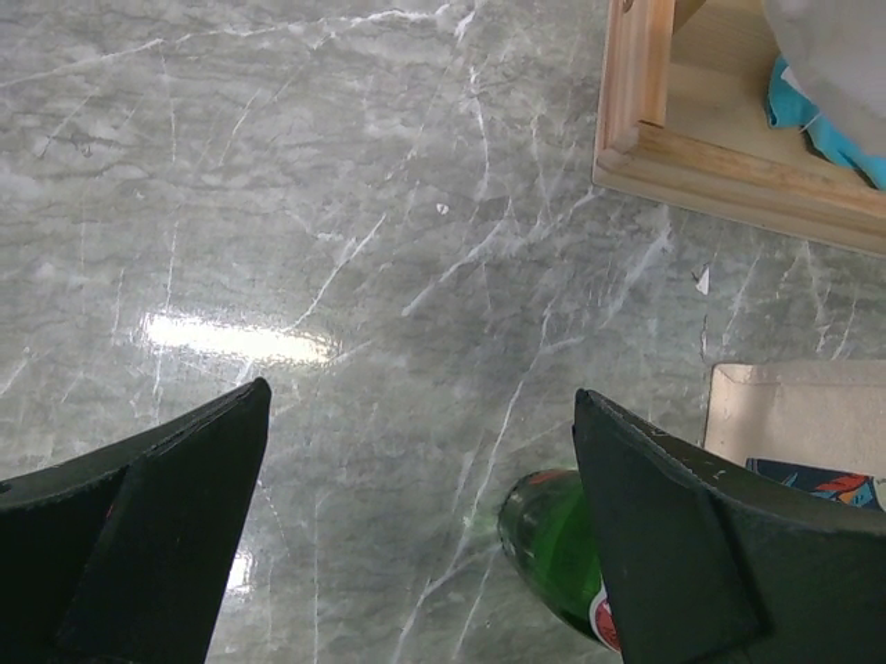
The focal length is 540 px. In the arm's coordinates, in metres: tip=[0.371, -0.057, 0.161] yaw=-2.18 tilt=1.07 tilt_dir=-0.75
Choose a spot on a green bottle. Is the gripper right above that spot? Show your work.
Green bottle: pixel (546, 533)
Spot straight below the gripper: (363, 412)
Gap right in the image: about 0.075 m
Gap up in the image: about -0.054 m
Image right, in the arm's axes = (cos(yaw), sin(yaw)) = (cos(-2.18), sin(-2.18)) = (-0.572, -0.820)
Image up, in the arm's axes = (-sin(yaw), cos(yaw)) = (0.820, -0.572)
Move = gap right * image right + gap up * image up = 0.075 * (-0.572, -0.820) + (-0.054) * (0.820, -0.572) = (-0.087, -0.031) m
Target = tip + move = (0.371, -0.057) + (-0.087, -0.031) = (0.284, -0.088) m
Distance to move = sqrt((-0.087)^2 + (-0.031)^2) = 0.092 m
Lined up (within 0.02 m)? 0.092 >= 0.02, so no
